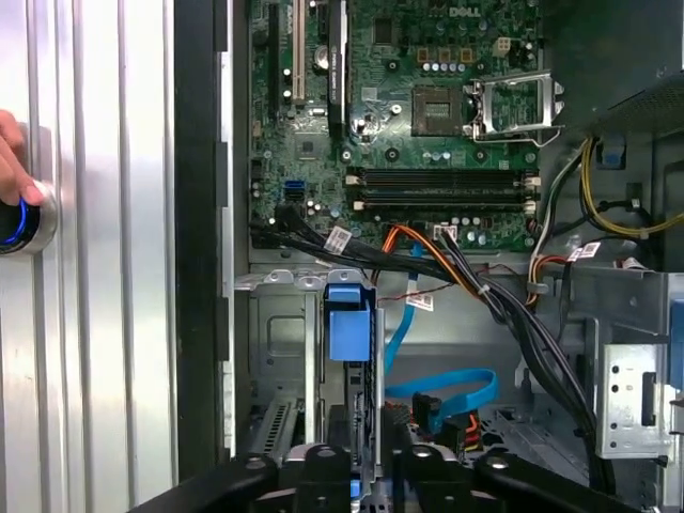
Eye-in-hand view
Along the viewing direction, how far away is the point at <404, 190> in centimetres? 35.1 cm
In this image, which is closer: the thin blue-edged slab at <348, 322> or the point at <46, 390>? the thin blue-edged slab at <348, 322>
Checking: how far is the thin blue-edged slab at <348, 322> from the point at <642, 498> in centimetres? 19.4 cm
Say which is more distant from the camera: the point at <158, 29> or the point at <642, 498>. the point at <158, 29>
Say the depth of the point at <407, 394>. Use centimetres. 27.1 cm
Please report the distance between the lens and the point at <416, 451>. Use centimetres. 11.9 cm
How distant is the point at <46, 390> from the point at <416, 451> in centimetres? 39.5 cm
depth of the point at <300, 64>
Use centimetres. 34.5 cm
